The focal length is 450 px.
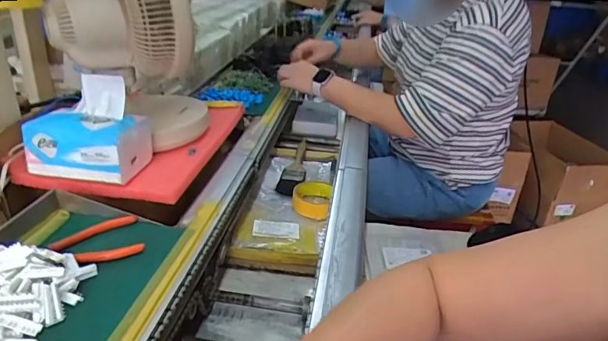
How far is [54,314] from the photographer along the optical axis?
417 mm

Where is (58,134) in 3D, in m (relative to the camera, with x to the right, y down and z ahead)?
(-0.307, -0.045, 0.559)

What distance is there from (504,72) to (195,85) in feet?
2.533

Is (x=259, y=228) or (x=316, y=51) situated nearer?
(x=259, y=228)

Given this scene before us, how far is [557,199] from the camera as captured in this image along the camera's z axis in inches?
62.59

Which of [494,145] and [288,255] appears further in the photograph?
[494,145]

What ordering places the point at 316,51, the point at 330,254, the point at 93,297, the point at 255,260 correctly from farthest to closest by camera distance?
the point at 316,51 → the point at 255,260 → the point at 330,254 → the point at 93,297

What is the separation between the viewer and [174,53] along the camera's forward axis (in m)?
0.662

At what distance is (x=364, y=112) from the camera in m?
1.045

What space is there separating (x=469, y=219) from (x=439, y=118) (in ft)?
1.214

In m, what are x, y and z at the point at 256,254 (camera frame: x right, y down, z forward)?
(-0.072, 0.126, 0.675)

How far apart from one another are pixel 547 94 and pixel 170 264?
248.0 centimetres

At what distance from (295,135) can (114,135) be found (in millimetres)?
524

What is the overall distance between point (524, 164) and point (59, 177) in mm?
1441

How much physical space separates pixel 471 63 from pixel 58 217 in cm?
68.4

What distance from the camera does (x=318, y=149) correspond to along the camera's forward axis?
37.89 inches

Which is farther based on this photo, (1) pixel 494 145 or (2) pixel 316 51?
(2) pixel 316 51

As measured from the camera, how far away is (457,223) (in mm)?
1083

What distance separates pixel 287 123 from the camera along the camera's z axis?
1.020 m

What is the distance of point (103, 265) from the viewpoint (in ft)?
1.601

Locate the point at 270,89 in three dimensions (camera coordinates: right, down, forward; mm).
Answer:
(-79, -193, 1061)

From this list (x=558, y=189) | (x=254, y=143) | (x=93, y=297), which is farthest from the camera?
(x=558, y=189)

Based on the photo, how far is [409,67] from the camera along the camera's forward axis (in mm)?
905
